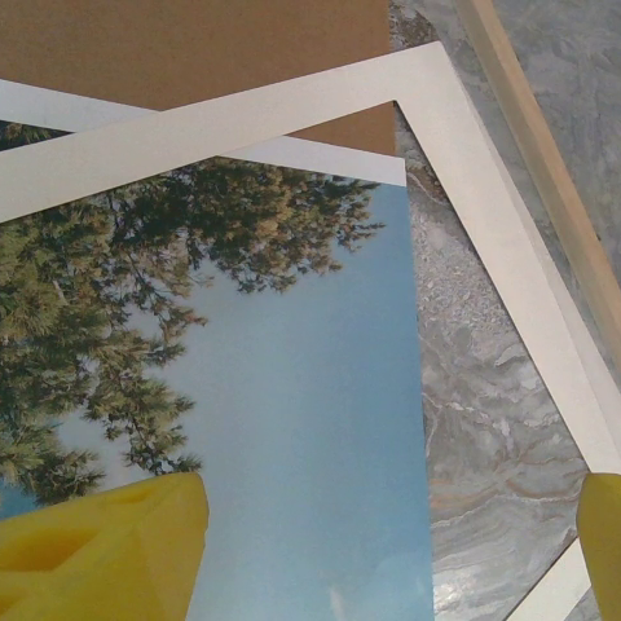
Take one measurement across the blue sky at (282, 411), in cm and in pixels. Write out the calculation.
Physical size: about 10.4 cm
Opposite edges: (186, 418), (419, 402)
Size in pixels = sqrt((419 - 186)^2 + (418 - 402)^2) = 234 px
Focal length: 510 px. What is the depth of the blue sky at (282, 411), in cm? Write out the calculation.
Depth = focal length * physical size / size in pixels = 510 * 10.4 / 234 = 22.7 cm
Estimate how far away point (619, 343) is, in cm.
31.8
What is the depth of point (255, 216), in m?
0.23
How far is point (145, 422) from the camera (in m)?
0.19
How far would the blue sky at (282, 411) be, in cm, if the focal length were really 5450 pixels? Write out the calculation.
Depth = focal length * physical size / size in pixels = 5450 * 10.4 / 234 = 242.2 cm
